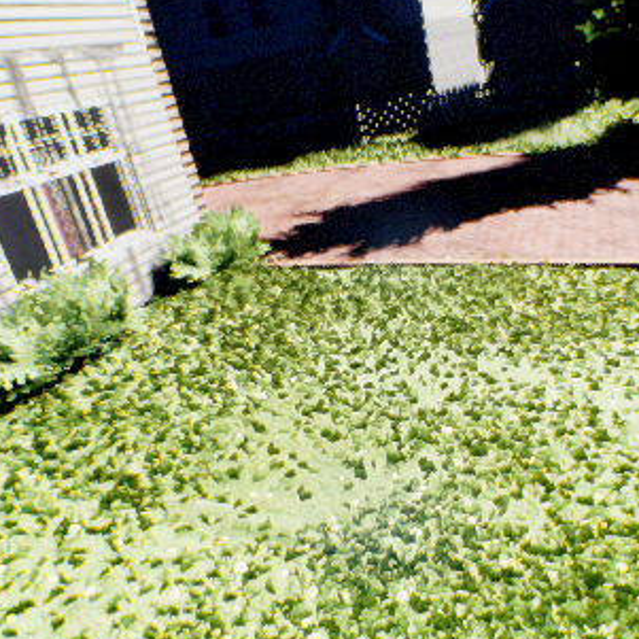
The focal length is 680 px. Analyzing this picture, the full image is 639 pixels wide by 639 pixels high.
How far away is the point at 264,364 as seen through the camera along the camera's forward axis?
7.83 metres

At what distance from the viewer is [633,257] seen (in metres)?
10.6

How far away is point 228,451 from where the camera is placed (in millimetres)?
6370

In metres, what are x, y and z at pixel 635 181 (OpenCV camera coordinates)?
(7.34, -3.15, 15.23)

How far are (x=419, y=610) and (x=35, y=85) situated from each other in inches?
311

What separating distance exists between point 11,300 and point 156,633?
16.9 ft

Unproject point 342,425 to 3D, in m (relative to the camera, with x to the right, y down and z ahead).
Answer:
(0.26, 1.08, 6.75)

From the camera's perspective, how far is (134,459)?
246 inches

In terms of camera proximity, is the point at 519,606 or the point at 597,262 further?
the point at 597,262

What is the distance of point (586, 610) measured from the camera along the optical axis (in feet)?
13.5

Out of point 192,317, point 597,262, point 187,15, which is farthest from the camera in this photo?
point 187,15

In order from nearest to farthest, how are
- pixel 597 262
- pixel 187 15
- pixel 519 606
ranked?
1. pixel 519 606
2. pixel 597 262
3. pixel 187 15

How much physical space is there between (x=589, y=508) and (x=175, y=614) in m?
3.22

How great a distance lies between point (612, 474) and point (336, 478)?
2.38m

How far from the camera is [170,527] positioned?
5467 mm

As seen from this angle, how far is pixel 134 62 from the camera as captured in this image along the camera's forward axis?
35.5 ft

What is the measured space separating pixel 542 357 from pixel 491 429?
1.68 m

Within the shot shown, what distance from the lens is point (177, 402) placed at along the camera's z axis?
279 inches

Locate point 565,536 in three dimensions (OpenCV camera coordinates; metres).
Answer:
(1.87, 1.64, 4.86)

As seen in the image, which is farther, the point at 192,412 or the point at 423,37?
the point at 423,37

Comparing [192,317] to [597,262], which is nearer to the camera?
[192,317]

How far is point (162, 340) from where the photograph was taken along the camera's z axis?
27.8 feet

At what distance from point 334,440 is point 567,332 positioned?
350 cm
